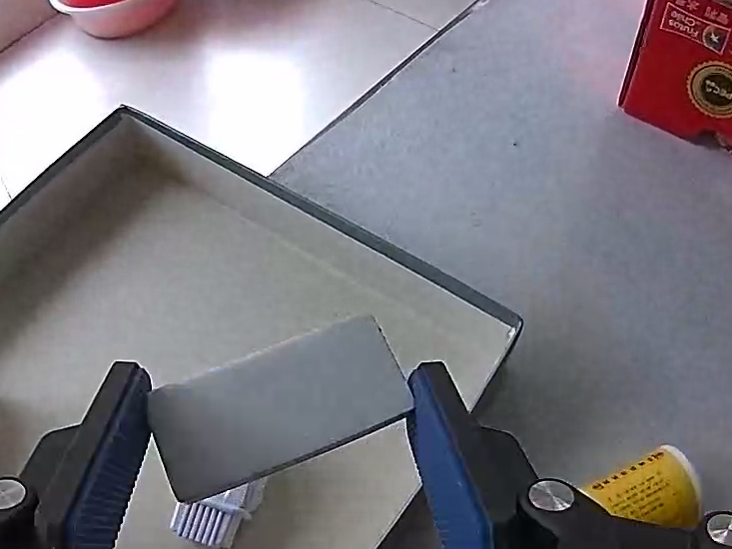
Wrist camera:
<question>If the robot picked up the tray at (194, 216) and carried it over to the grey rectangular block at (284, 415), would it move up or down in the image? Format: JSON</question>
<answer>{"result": "down"}</answer>
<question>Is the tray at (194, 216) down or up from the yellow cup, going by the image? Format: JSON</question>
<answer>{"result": "up"}</answer>
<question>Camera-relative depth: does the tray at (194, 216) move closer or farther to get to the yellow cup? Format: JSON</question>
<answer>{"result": "closer"}</answer>
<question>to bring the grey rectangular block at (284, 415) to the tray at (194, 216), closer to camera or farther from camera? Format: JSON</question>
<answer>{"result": "farther"}</answer>
